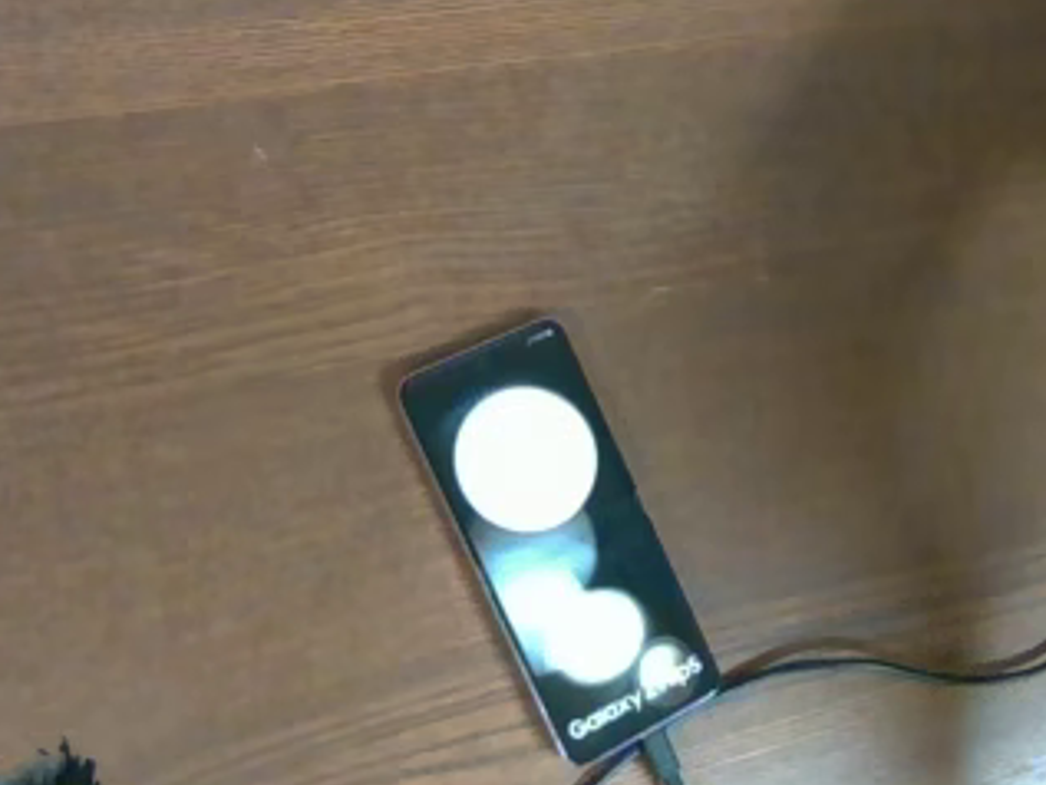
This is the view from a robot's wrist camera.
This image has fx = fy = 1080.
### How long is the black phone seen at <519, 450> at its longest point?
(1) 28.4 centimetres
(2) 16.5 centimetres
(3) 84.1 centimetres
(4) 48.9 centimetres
2

